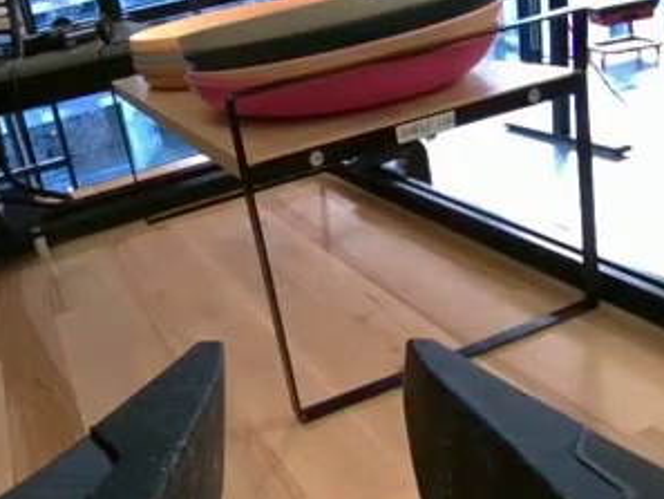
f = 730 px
delta depth the shelf at 419,106 vs the spot at 423,354? Reply in plain English. Estimated 288 mm.
From the spot at 370,368, how far is the spot at 255,36? Reply in plain English. It comes to 201 mm.
Depth order question: does the spot at 370,368 come after the spot at 345,222 going away from the camera? no
How far is the spot at 255,36 from me, looking through this camera? Reply in plain English. Roughly 370 mm from the viewpoint.
